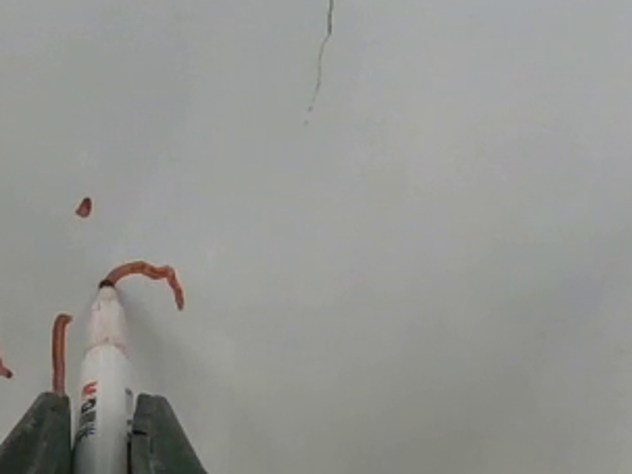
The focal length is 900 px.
The depth of point 9,120 is 7 in.
Along the camera's viewing axis, point 582,44 is 7 in out.
distance from point 101,134 to point 582,44 is roughly 4 in
Between point 101,134 and point 434,452, the one more in the foreground is point 101,134.
The segment joining point 441,82 and point 532,266 has a length of 2 in.
Point 541,335 appears at a camera distance of 8 in.
The camera depth at point 441,82 is 7 in.
The Euclidean distance from point 541,335 to point 9,120 measures 5 in.
